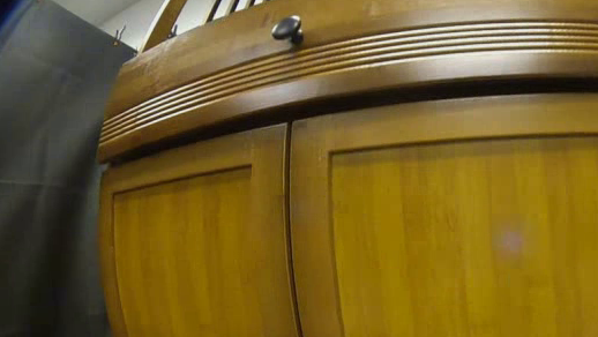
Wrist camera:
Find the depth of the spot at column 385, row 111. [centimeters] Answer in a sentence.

The spot at column 385, row 111 appears at a camera distance of 26.6 centimeters.

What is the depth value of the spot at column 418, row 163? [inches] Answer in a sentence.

The camera is separated from the spot at column 418, row 163 by 9.8 inches.

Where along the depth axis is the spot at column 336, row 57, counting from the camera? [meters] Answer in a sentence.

The distance between the lens and the spot at column 336, row 57 is 0.287 meters.

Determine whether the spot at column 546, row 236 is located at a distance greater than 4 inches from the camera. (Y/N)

Y

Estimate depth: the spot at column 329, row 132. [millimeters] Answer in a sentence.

The spot at column 329, row 132 lies at roughly 283 millimeters from the camera.

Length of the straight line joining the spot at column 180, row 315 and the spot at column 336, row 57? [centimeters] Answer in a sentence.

The estimated distance from the spot at column 336, row 57 to the spot at column 180, row 315 is 29.7 centimeters.

